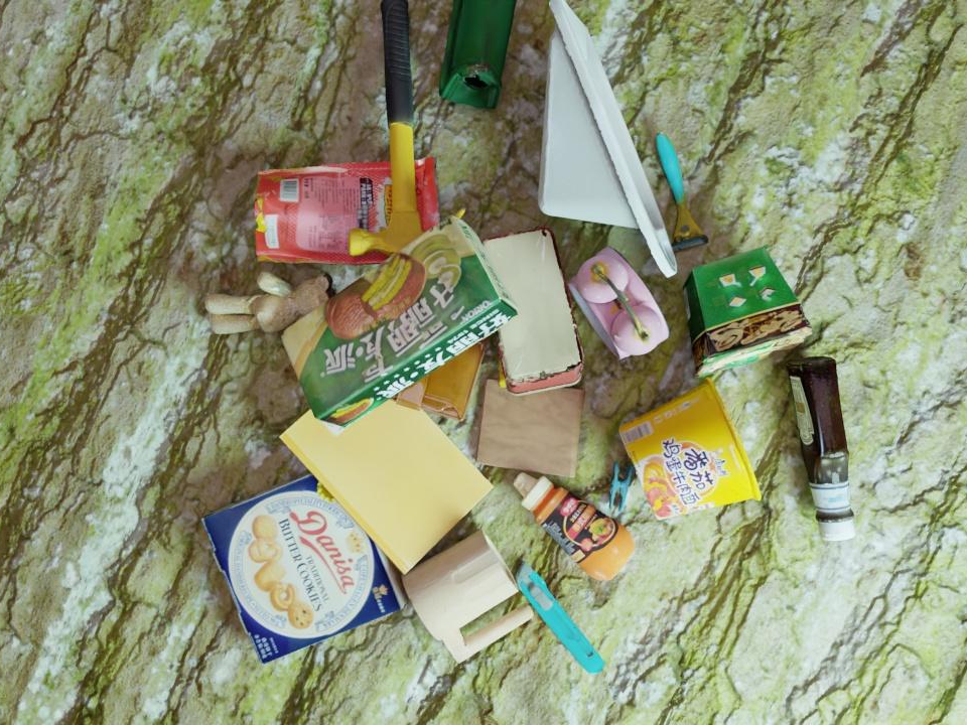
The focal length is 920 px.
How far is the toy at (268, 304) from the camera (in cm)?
105.1
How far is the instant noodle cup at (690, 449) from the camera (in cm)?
98.1
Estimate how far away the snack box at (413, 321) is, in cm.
98.1
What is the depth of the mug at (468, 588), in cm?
102.6
